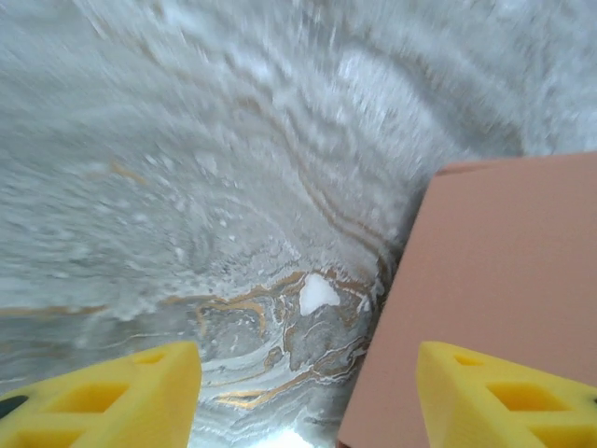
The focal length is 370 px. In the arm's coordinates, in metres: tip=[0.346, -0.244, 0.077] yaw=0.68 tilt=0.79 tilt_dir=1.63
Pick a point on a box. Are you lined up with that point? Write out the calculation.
Box: at (496, 279)
Spot straight below the gripper: (229, 335)
Offset right in the image: about 0.084 m
Offset up in the image: about 0.022 m
Image right, in the arm's axes = (cos(yaw), sin(yaw)) = (cos(0.68), sin(0.68)) = (0.778, 0.629)
Image up, in the arm's axes = (-sin(yaw), cos(yaw)) = (-0.629, 0.778)
Move = offset right * image right + offset up * image up = 0.084 * (0.778, 0.629) + 0.022 * (-0.629, 0.778) = (0.052, 0.070) m
Goal = tip + move = (0.346, -0.244) + (0.052, 0.070) = (0.398, -0.174) m
Length of the move = sqrt(0.052^2 + 0.070^2) = 0.087 m
Lined up (within 0.02 m)? 0.087 >= 0.02, so no
